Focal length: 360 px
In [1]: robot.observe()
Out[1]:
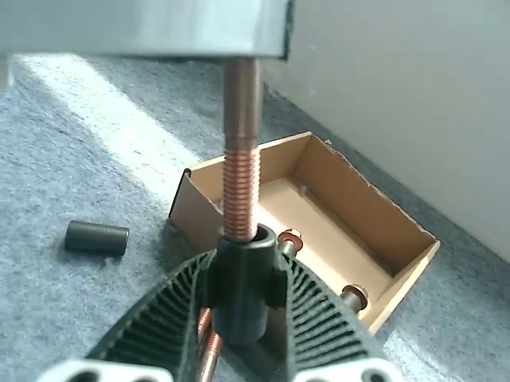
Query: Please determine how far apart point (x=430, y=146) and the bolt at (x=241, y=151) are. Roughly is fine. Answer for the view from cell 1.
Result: approximately 38 cm
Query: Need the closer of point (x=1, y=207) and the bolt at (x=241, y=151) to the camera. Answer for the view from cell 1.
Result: the bolt at (x=241, y=151)
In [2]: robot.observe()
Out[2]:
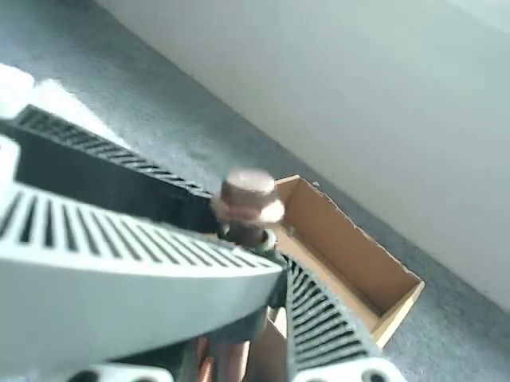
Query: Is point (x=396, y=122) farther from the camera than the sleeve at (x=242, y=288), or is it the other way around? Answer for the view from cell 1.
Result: point (x=396, y=122)
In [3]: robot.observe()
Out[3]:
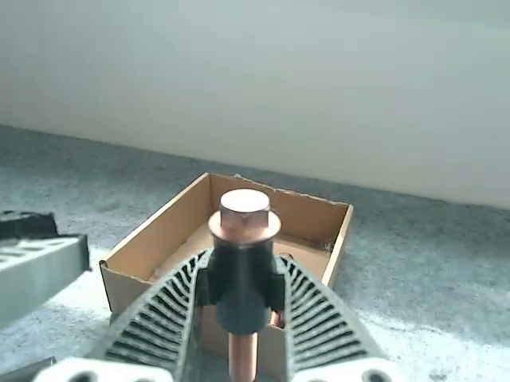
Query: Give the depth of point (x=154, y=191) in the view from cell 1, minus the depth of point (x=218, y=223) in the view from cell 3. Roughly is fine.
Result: 17 cm
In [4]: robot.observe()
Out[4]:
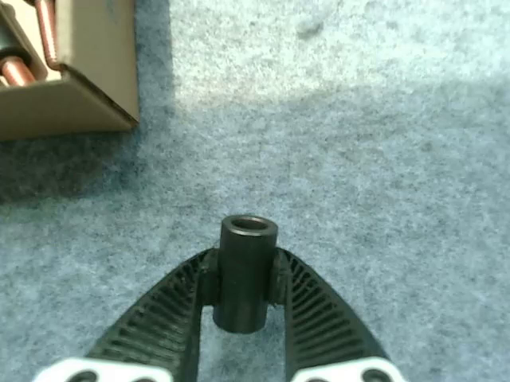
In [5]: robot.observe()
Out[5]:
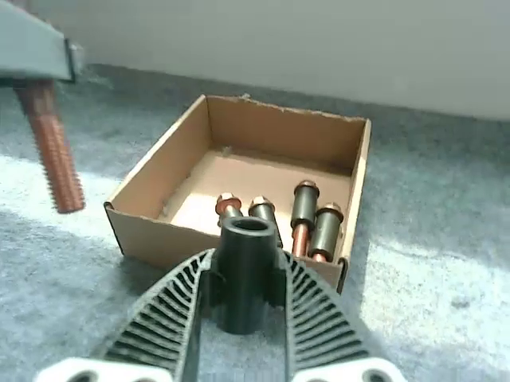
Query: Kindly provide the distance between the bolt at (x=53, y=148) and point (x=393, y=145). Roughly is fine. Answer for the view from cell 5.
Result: approximately 32 cm
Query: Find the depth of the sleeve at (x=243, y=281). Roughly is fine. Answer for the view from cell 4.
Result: approximately 11 cm
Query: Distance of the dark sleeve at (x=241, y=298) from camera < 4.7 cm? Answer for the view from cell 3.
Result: no
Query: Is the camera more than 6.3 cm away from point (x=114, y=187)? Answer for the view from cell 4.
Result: yes
